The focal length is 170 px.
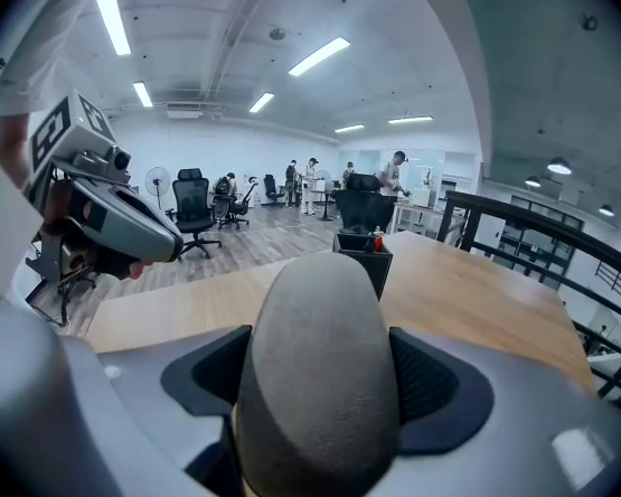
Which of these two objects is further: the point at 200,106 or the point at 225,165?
the point at 225,165

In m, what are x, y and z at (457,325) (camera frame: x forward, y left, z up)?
(0.252, -0.286, -0.153)

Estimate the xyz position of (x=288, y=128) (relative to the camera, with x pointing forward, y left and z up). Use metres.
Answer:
(4.959, 0.786, 4.032)

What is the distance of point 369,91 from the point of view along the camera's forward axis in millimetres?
3352

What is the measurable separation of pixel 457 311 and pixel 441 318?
61 mm

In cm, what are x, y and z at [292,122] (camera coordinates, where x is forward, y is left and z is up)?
(495.2, 64.6, 426.7)

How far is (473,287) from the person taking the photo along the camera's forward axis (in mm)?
370

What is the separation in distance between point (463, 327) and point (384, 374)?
0.324 metres

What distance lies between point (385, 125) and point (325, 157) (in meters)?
2.701

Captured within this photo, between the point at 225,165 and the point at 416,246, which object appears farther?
the point at 225,165

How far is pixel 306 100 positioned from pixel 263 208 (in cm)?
374.2

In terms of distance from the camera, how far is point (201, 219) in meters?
2.158

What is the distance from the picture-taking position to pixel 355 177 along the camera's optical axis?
1.541 metres

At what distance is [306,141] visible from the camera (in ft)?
19.495

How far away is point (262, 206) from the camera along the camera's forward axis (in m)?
5.840

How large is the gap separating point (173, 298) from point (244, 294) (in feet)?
0.487

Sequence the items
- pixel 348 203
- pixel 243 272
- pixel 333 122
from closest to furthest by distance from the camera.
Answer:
pixel 243 272, pixel 348 203, pixel 333 122

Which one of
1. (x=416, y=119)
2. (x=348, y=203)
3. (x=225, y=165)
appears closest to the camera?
(x=348, y=203)

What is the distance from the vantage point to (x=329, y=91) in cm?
361.3

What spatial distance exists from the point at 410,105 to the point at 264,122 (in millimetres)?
4429

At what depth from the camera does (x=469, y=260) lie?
54.6cm

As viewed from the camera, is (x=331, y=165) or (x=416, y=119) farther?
(x=331, y=165)

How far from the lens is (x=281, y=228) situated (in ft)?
11.633
